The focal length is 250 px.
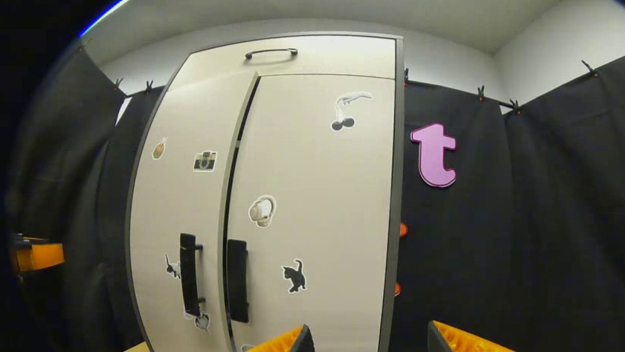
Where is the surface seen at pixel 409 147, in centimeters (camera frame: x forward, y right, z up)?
(80.2, 33.3, 12.1)

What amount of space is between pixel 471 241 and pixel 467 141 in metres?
0.441

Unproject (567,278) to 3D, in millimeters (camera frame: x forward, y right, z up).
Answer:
(376, 796, -338)

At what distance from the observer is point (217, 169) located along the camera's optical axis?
1.099 feet

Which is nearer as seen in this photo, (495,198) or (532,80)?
(495,198)

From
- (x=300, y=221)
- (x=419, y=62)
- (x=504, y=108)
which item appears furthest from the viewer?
(x=419, y=62)

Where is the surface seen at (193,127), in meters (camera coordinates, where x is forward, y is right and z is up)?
(0.373, -0.205, 0.098)

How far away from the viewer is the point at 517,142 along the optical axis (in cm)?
76.4

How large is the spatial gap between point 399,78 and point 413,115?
1.639 ft

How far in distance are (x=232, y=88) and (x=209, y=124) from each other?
0.285 ft

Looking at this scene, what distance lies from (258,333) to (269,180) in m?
0.267

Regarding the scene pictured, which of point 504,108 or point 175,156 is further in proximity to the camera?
point 504,108

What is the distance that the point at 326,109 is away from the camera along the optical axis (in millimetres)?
394

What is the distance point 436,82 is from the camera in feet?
4.626

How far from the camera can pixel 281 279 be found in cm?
31.6

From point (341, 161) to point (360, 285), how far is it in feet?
0.690

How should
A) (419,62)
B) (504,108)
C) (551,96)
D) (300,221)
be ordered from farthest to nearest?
(419,62) → (504,108) → (551,96) → (300,221)

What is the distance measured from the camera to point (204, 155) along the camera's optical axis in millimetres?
348

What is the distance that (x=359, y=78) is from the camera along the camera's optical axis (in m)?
0.417

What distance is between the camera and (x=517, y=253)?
620mm

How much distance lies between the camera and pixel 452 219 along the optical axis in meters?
0.704

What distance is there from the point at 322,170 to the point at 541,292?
870mm

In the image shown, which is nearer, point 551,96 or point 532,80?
point 551,96
